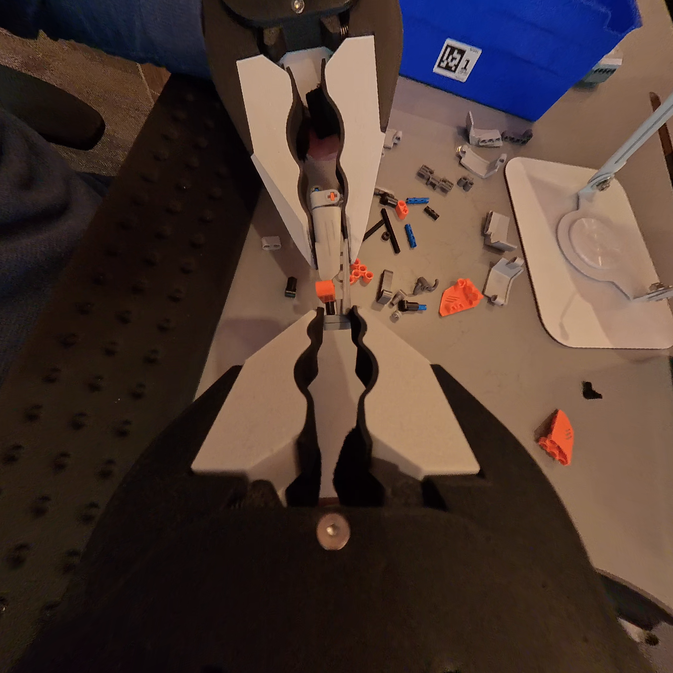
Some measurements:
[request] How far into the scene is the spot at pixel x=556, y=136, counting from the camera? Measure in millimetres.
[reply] 358 mm
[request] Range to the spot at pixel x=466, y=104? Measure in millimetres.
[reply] 341 mm
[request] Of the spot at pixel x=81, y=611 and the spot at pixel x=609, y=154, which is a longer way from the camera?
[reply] the spot at pixel x=609, y=154
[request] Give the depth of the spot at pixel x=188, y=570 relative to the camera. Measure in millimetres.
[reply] 45 mm
